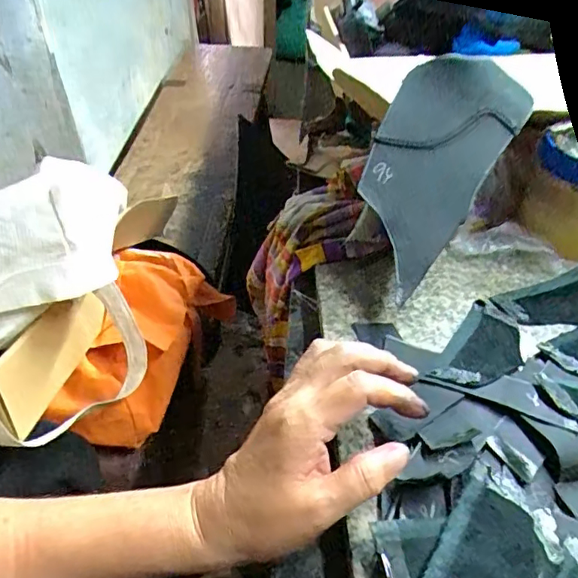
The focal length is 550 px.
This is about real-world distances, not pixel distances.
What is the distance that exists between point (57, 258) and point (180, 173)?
712 mm

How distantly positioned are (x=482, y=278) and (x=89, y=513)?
1.050ft

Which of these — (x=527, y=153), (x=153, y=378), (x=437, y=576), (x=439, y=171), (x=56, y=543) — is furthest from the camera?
(x=153, y=378)

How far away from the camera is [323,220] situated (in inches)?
18.00

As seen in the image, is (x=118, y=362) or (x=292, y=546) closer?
(x=292, y=546)

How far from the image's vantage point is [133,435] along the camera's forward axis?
0.551 meters

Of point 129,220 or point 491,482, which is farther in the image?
point 129,220

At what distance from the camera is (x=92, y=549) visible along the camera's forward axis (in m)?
0.285

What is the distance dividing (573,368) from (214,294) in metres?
0.432

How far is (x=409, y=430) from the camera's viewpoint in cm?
31.6

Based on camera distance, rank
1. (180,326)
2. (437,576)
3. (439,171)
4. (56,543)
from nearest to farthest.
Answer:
(437,576) < (56,543) < (439,171) < (180,326)

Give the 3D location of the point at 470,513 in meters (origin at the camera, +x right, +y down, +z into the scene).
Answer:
(0.091, 0.112, 0.275)

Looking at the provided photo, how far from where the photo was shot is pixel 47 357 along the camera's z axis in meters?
0.519

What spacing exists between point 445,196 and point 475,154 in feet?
0.121

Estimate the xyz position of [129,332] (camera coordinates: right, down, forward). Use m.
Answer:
(-0.157, 0.043, 0.543)

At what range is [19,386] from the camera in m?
0.522

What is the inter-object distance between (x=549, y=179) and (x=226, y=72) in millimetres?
1156

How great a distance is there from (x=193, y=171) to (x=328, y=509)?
943 mm

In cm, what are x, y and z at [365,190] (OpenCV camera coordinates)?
(5.3, -6.9, 38.6)

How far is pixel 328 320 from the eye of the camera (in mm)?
397

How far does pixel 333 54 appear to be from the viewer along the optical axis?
636 mm

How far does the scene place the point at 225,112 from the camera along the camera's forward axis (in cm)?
144.6

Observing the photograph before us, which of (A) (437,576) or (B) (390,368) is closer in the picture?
(A) (437,576)
